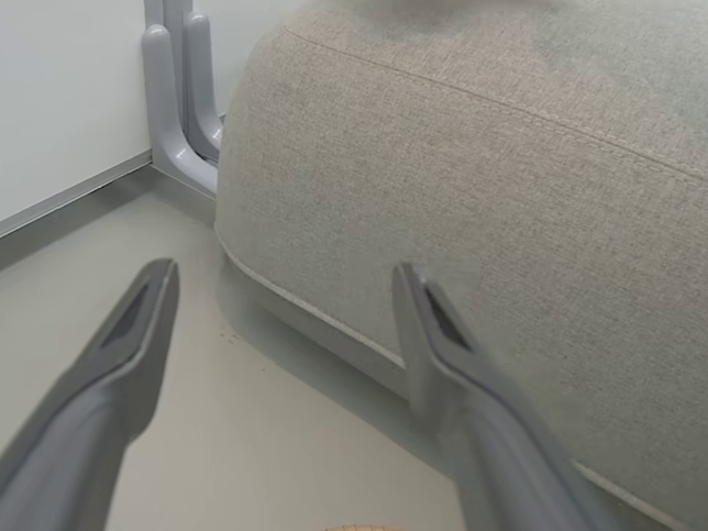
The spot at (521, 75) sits 35.3 centimetres from the camera.
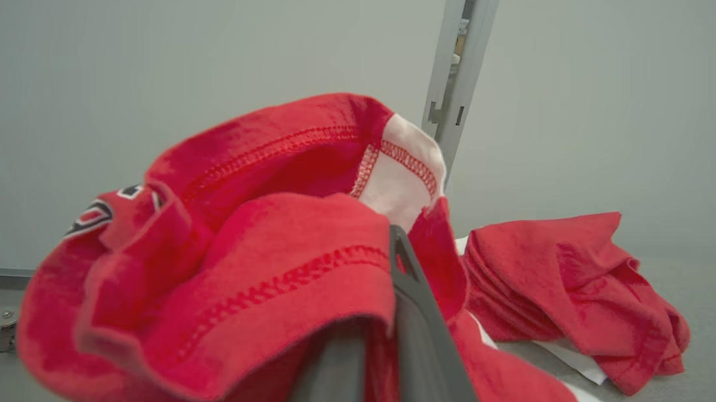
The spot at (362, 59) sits 52.9 centimetres from the camera.
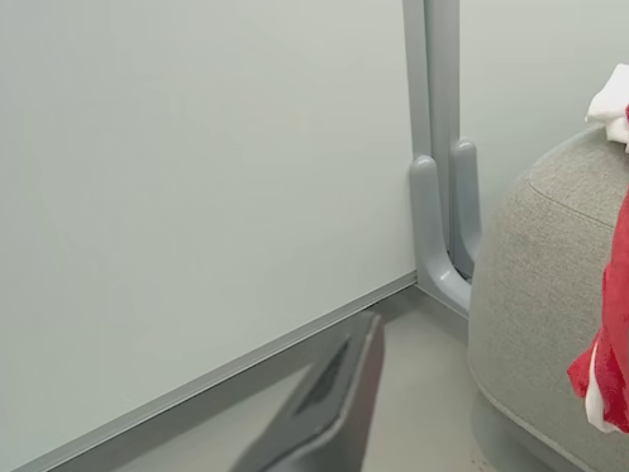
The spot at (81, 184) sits 58.1 centimetres from the camera.
